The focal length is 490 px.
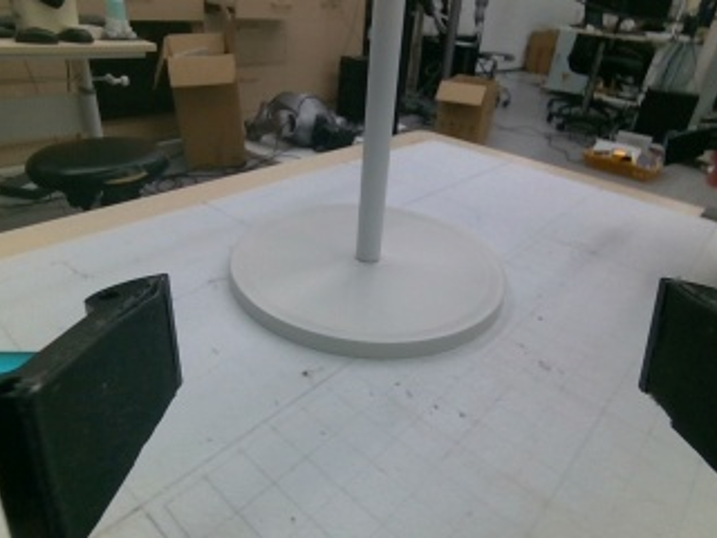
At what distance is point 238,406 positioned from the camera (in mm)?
253

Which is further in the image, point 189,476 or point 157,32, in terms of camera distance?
point 157,32

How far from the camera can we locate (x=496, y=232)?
46.4cm

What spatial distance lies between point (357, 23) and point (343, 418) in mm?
3407

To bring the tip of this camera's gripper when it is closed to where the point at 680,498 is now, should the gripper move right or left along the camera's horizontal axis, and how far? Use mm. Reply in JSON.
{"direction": "right", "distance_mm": 140}

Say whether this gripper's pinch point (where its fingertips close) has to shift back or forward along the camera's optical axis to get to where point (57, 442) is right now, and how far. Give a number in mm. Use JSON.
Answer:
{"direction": "back", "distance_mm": 57}

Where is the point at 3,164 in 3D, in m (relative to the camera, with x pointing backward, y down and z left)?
(-2.126, -0.458, 1.559)

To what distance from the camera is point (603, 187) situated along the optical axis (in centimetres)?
66.0

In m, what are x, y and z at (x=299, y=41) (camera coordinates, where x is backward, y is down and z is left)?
(-2.958, -1.387, 0.361)

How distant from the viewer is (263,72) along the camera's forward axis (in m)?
2.891

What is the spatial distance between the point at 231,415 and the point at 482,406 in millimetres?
134

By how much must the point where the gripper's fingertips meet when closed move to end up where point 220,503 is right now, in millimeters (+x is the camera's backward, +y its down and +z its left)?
(-92, 92, 68)

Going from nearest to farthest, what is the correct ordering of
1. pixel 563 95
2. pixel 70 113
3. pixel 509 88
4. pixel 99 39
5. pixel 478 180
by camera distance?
pixel 478 180, pixel 99 39, pixel 70 113, pixel 563 95, pixel 509 88

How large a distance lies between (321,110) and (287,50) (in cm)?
62.7

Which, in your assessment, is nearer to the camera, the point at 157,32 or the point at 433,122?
the point at 157,32

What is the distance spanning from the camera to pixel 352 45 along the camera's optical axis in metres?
3.267

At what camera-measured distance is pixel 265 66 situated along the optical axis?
2.878m

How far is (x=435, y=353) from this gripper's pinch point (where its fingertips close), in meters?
0.197

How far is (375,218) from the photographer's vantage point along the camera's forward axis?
353 mm

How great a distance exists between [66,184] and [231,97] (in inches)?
49.40

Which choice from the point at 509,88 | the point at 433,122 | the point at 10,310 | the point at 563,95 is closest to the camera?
the point at 10,310

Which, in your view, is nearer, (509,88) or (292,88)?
(292,88)

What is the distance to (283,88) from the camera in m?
3.034

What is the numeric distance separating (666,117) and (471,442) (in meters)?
3.632

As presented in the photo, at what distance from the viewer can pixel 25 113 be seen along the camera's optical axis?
1674 mm

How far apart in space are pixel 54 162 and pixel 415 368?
1.115 metres

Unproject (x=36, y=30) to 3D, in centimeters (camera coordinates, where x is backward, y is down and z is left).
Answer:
(-131.0, -64.6, 87.0)
